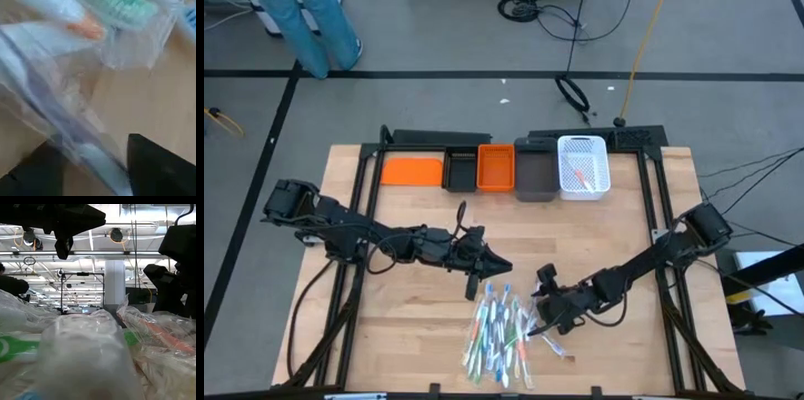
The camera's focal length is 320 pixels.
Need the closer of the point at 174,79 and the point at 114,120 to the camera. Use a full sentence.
Between the point at 174,79 and the point at 114,120, the one more in the foreground is the point at 114,120.

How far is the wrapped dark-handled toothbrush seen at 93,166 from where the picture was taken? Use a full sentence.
From the lens, the wrapped dark-handled toothbrush seen at 93,166 is about 11.1 centimeters away.

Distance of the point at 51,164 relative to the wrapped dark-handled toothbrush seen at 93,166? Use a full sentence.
In the real scene, the wrapped dark-handled toothbrush seen at 93,166 and the point at 51,164 are separated by 3.4 centimeters, point to point.

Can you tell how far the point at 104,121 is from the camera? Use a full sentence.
From the lens, the point at 104,121 is about 12.3 centimeters away.

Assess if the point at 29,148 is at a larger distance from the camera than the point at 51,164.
Yes

